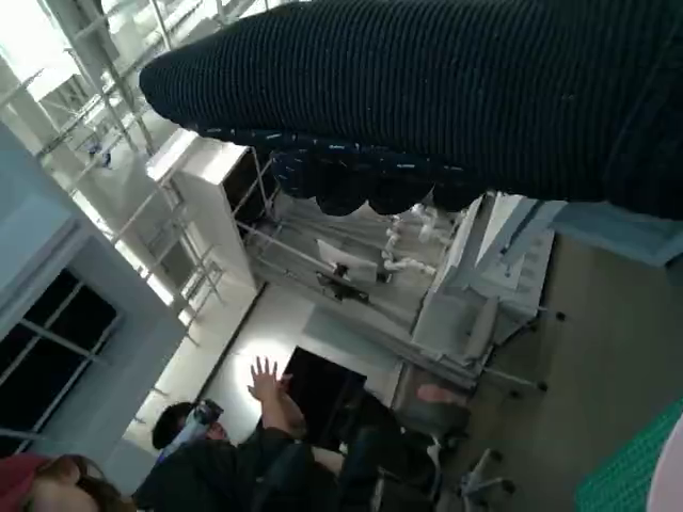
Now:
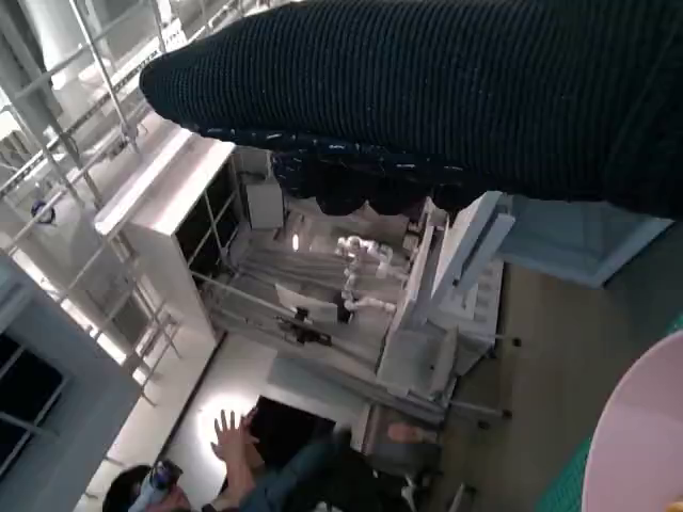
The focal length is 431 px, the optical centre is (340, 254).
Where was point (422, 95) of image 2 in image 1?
on the gripper
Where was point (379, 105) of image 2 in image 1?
on the gripper
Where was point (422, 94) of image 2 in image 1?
on the gripper
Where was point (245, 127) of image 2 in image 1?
on the gripper
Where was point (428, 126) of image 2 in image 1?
on the gripper
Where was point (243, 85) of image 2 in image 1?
on the gripper
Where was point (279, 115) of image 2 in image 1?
on the gripper
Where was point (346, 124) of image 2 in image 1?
on the gripper
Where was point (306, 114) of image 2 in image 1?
on the gripper
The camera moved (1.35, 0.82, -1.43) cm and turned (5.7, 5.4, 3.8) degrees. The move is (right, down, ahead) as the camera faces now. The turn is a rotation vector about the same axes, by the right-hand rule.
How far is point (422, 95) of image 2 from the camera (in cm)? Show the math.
In image 1: it moves with the camera, so can't triangulate
Depth by eye ~ 6.7 cm
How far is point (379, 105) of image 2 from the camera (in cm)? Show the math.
In image 1: it moves with the camera, so can't triangulate
Depth by eye ~ 7.0 cm
